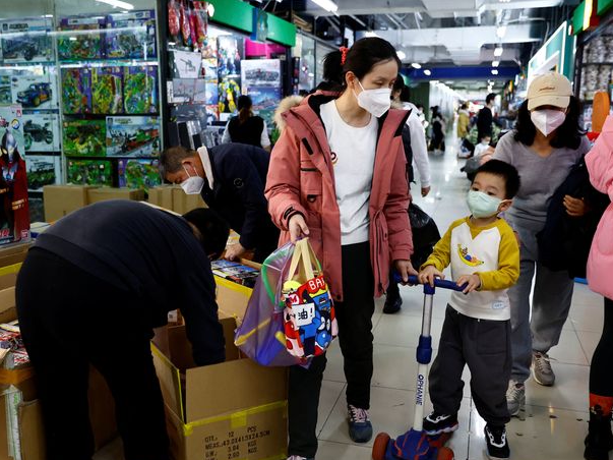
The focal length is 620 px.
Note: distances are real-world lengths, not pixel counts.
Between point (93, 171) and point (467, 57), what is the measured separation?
69.5 ft

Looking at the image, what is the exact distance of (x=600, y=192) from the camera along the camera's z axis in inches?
101

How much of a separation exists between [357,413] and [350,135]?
121 cm

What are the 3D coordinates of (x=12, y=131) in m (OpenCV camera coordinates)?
(-2.01, -0.67, 4.13)

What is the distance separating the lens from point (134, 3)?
584 centimetres

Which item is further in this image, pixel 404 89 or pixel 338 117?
pixel 404 89

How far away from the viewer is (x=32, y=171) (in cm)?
645

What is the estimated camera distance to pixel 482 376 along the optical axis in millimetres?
2442

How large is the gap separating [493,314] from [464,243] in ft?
0.97

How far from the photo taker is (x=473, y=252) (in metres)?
2.42

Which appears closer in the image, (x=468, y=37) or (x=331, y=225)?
(x=331, y=225)

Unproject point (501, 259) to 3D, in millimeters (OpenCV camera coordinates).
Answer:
(735, 110, 2372)

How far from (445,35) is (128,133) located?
1347 centimetres

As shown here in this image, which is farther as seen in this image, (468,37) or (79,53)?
(468,37)

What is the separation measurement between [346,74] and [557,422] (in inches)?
73.1

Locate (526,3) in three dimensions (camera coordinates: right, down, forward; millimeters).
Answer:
(3713, -3833, 10726)

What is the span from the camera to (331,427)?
2761 millimetres

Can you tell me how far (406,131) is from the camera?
4166mm

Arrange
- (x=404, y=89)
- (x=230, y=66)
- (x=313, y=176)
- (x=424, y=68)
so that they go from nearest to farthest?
(x=313, y=176)
(x=404, y=89)
(x=230, y=66)
(x=424, y=68)

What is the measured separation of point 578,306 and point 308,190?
3.14m

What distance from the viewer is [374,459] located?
2.46 metres

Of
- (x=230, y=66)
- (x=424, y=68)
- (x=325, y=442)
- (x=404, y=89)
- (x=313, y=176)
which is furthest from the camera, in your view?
(x=424, y=68)

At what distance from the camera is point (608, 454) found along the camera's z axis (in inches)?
102
